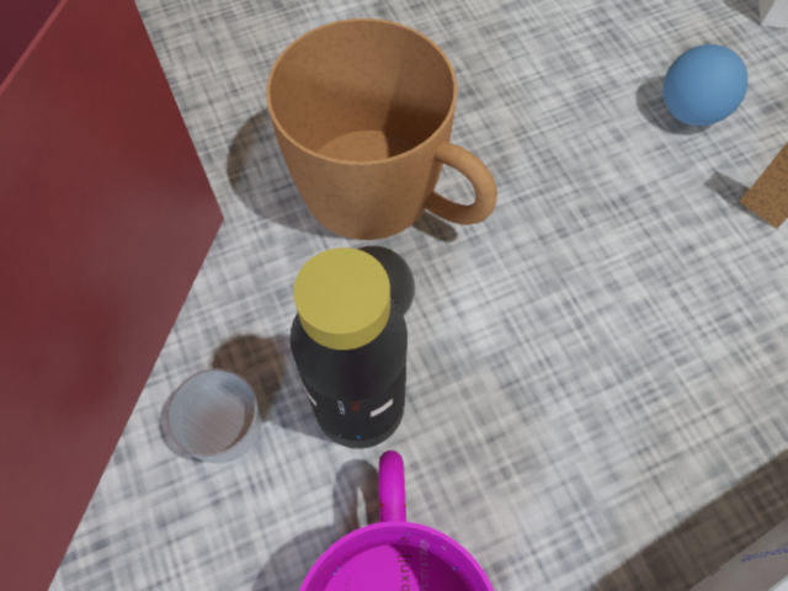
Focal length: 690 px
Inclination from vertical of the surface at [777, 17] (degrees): 0 degrees
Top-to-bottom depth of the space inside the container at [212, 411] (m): 0.017m
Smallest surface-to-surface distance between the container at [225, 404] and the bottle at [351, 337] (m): 0.023m
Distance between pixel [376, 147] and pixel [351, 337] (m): 0.195m
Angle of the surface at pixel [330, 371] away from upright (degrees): 19 degrees
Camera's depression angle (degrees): 64 degrees
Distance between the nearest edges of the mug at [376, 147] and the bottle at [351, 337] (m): 0.059m
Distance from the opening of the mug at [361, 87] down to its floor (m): 0.071m
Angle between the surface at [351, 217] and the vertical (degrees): 7 degrees
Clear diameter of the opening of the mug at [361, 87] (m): 0.082m
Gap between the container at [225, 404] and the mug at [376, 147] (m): 0.088m
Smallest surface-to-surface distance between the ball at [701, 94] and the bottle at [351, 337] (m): 0.212m
